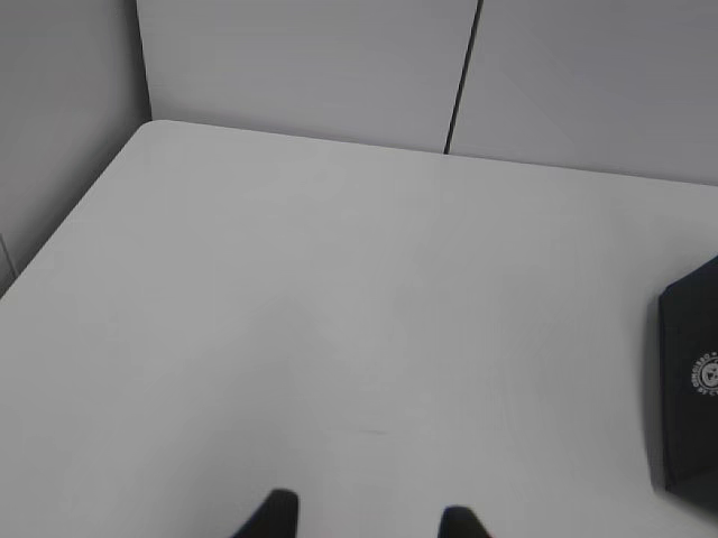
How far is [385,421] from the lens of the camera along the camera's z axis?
1.296 ft

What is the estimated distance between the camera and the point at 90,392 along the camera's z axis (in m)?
0.386

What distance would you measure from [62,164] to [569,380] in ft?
1.649

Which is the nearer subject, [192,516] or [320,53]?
[192,516]

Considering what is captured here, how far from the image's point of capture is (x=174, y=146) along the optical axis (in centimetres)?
59.3

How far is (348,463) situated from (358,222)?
0.797 feet

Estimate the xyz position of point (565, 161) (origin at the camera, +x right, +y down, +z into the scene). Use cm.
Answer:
(25.0, -11.3, 68.2)

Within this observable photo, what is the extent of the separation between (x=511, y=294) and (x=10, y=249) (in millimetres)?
442

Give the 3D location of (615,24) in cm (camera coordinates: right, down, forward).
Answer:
(25.9, -23.6, 57.0)

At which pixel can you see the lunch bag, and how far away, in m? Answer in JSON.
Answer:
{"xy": [690, 387], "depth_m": 0.405}

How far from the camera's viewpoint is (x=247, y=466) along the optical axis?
0.361m

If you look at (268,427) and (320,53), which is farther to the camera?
(320,53)

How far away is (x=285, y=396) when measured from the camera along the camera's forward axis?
400 mm

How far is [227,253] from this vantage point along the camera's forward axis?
0.493m

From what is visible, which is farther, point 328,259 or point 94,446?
point 328,259

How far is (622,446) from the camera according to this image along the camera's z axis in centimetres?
40.4

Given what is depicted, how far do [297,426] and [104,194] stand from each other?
30.3 cm

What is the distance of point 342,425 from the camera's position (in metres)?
0.389
